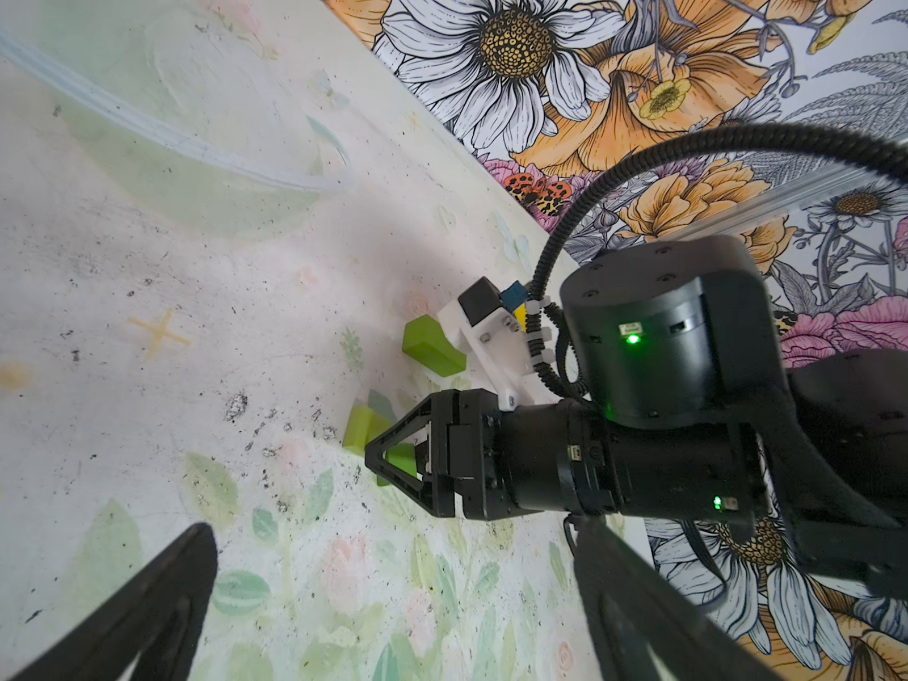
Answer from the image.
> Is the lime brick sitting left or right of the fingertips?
Right
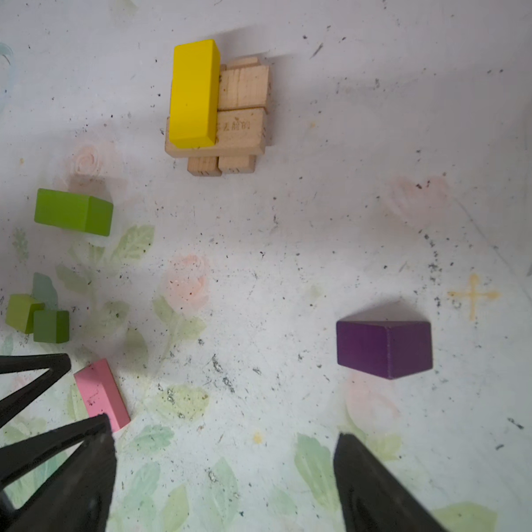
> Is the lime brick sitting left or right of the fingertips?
Left
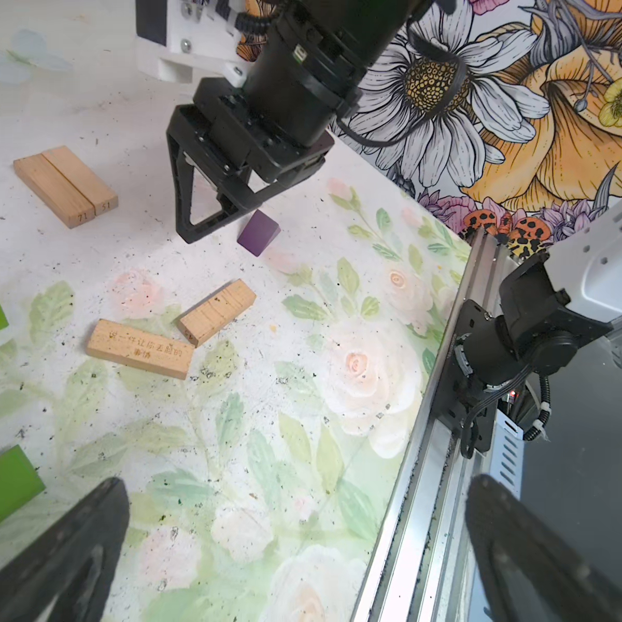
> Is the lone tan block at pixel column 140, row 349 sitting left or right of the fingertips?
Left
